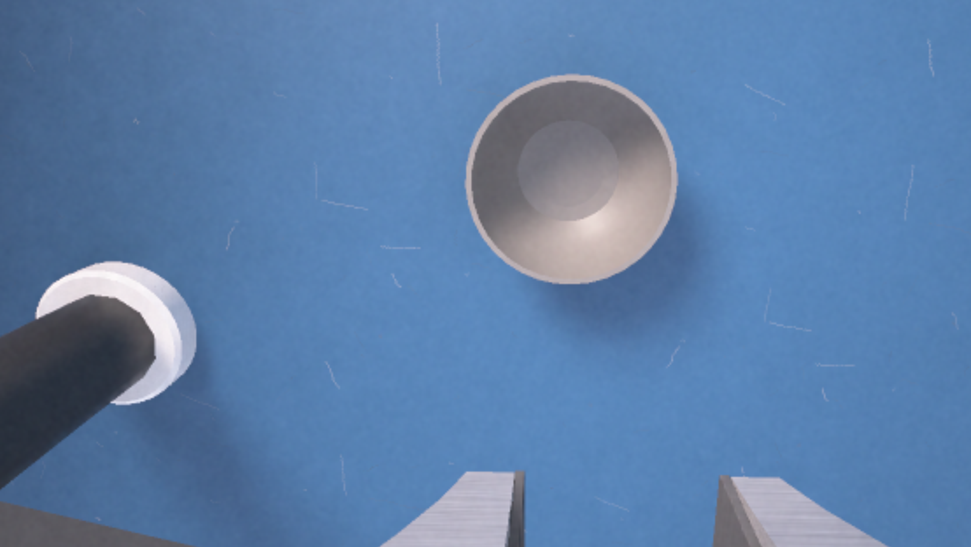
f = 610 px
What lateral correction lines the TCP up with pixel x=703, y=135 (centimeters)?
It comes to 7.9 cm right.
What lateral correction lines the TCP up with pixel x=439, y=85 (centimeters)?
It comes to 7.5 cm left.
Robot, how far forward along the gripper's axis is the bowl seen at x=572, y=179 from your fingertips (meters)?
0.289 m ahead.
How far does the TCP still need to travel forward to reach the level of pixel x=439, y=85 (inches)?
Something like 11.5 in.
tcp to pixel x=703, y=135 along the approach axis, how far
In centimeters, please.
Estimated 29.4 cm.
